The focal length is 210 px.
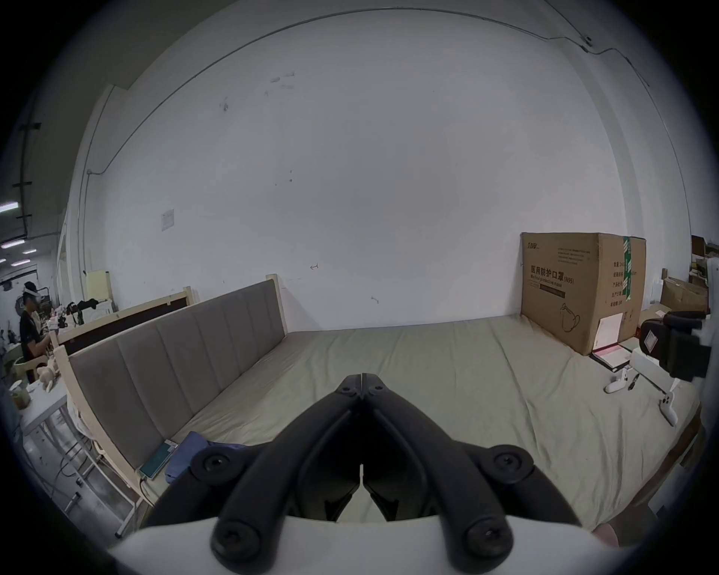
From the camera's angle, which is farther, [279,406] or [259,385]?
[259,385]

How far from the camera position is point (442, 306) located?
1156 mm

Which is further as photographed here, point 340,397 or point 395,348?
point 395,348

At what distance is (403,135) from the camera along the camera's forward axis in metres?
0.985

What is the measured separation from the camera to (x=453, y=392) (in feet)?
1.886

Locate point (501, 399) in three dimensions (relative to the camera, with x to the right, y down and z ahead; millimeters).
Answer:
(421, 329, 484)

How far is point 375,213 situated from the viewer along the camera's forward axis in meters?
1.105

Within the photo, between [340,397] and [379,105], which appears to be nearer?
[340,397]

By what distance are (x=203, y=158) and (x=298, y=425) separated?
1953 millimetres

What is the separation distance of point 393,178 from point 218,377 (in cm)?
125.8

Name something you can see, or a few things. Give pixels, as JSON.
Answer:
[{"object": "person", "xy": [32, 331]}, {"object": "phone", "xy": [159, 458]}]

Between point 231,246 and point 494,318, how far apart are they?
1.740 m

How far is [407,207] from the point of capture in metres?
1.074

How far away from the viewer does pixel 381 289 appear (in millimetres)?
1185

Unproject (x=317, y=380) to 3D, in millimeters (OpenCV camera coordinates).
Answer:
(-157, 345, 742)

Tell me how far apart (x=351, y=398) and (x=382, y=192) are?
1.149 metres

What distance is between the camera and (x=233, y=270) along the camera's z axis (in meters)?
1.295

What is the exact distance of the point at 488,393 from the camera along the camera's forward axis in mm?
530
